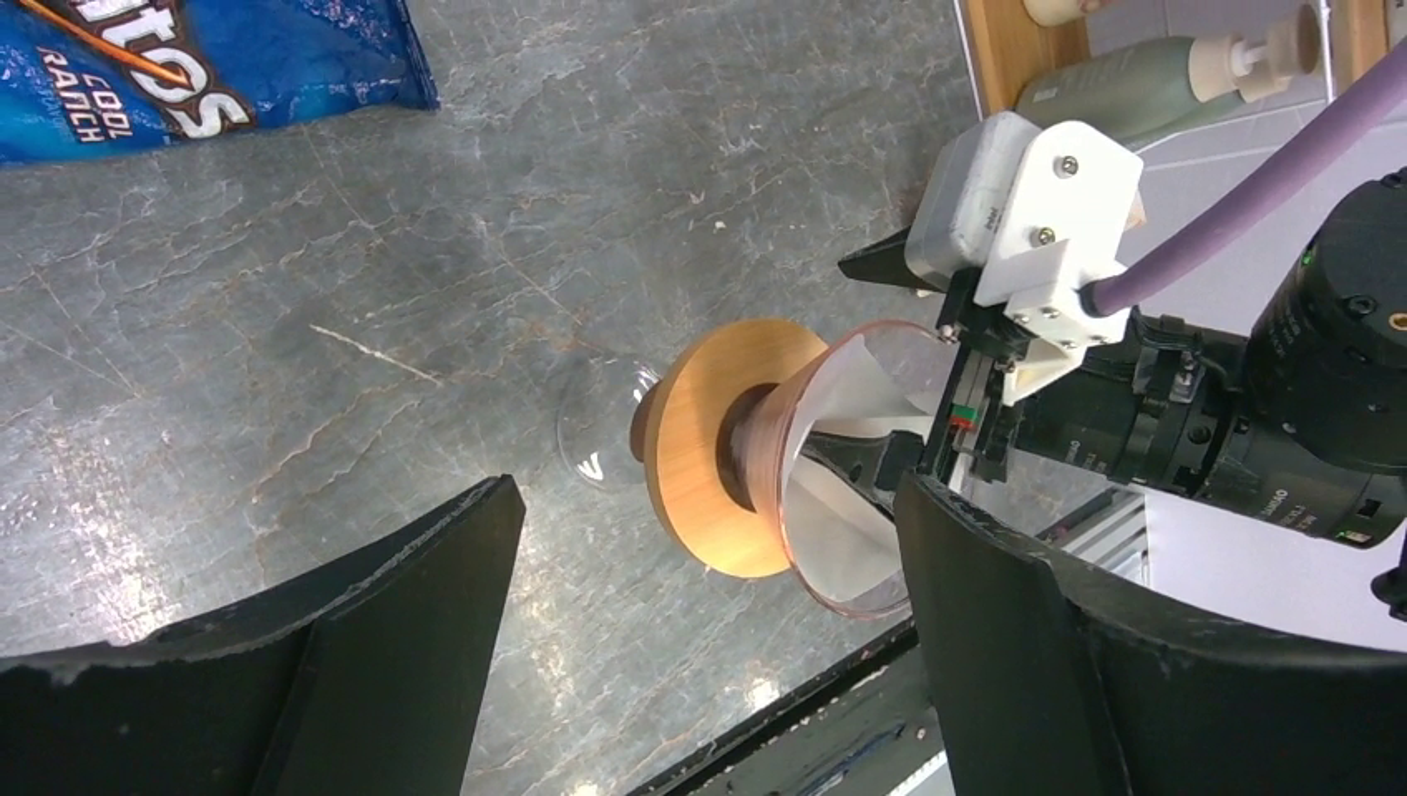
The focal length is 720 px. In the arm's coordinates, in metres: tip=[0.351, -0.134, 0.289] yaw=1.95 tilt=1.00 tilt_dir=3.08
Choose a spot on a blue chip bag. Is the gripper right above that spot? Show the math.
Blue chip bag: pixel (133, 75)
Where the gripper would land: (415, 427)
Error right in the picture ≈ -0.114 m
Error up in the picture ≈ 0.144 m
Picture right, in the arm's axes = (cos(yaw), sin(yaw)) = (cos(1.95), sin(1.95)) = (-0.370, 0.929)
Picture up, in the arm's axes = (-sin(yaw), cos(yaw)) = (-0.929, -0.370)
Move = error right · picture right + error up · picture up = -0.114 · (-0.370, 0.929) + 0.144 · (-0.929, -0.370) = (-0.092, -0.159) m
Goal = tip + move = (0.351, -0.134) + (-0.092, -0.159) = (0.259, -0.293) m
Distance to move = √((-0.092)² + (-0.159)²) = 0.184 m
Lined up (within 0.02 m)? 0.184 ≥ 0.02, so no
